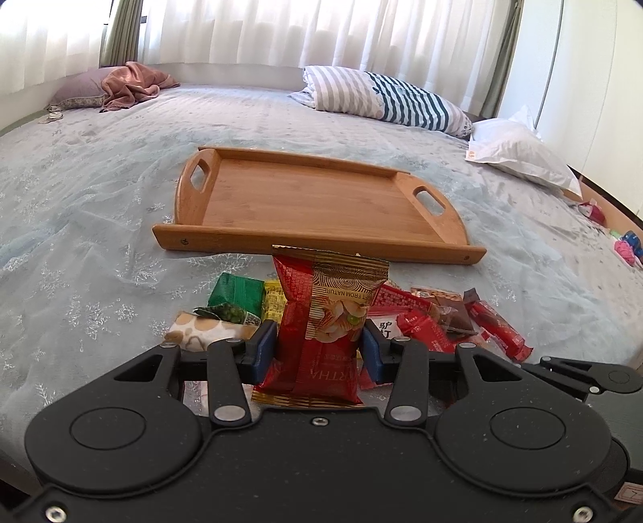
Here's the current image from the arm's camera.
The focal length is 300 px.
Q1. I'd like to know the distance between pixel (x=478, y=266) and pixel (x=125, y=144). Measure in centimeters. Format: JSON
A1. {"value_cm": 60.9}

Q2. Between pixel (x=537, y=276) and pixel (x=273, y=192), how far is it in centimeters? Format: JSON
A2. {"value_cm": 40.3}

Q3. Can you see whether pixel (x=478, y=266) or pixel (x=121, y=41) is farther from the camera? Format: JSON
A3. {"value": "pixel (x=121, y=41)"}

